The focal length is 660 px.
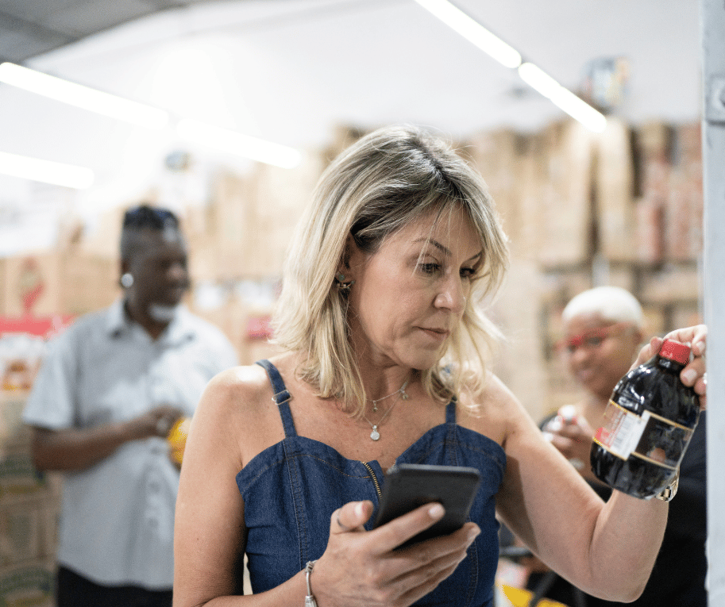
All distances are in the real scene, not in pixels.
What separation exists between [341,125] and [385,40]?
0.99m

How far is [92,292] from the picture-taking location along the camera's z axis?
4.23 meters

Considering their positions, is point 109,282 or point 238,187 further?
point 238,187

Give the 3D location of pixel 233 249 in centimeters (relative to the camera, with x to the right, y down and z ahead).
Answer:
(-107, -45, 548)

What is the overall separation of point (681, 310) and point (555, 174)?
1371 mm

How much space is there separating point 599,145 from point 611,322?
8.70 ft

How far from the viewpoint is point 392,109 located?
19.1ft

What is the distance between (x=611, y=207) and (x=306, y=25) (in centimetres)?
316

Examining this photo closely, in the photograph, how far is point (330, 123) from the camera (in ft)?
19.4

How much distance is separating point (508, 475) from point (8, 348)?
3186 millimetres

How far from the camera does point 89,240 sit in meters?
4.73

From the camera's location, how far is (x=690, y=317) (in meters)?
4.80

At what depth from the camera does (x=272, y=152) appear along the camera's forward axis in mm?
5650

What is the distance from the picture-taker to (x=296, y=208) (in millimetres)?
5310

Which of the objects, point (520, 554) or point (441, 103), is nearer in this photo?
point (520, 554)

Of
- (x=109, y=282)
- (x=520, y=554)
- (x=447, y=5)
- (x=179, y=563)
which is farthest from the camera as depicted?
(x=109, y=282)

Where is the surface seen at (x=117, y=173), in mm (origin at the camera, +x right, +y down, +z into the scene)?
(-2087, -1108, 5638)

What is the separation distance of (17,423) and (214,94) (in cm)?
368

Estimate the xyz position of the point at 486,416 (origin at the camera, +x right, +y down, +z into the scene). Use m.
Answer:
(0.27, 0.25, 1.45)

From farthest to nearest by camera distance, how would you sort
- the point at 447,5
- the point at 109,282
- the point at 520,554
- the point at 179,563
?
the point at 109,282 > the point at 447,5 > the point at 520,554 > the point at 179,563

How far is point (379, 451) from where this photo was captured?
4.42ft

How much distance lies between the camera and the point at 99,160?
551 cm

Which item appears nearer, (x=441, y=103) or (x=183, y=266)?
(x=183, y=266)
